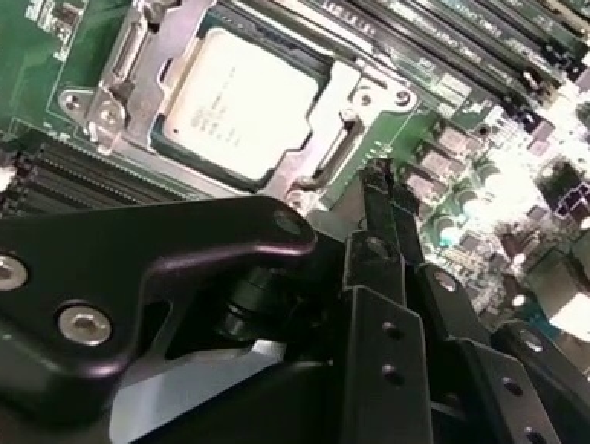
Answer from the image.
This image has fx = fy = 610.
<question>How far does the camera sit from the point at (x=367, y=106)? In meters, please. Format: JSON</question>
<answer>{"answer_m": 0.199}</answer>
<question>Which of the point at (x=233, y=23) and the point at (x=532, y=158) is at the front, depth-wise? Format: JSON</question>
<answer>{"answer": "point at (x=233, y=23)"}</answer>
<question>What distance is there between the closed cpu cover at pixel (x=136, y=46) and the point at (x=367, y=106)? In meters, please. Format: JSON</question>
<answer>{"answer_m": 0.075}</answer>
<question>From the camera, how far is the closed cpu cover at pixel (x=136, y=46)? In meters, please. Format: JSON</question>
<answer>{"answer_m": 0.189}</answer>
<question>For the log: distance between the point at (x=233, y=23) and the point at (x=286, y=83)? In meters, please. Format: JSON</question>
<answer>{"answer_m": 0.024}</answer>
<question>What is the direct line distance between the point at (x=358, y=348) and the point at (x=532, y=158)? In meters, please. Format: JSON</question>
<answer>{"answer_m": 0.159}</answer>
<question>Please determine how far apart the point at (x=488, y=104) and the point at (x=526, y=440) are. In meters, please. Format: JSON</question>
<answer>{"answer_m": 0.149}</answer>
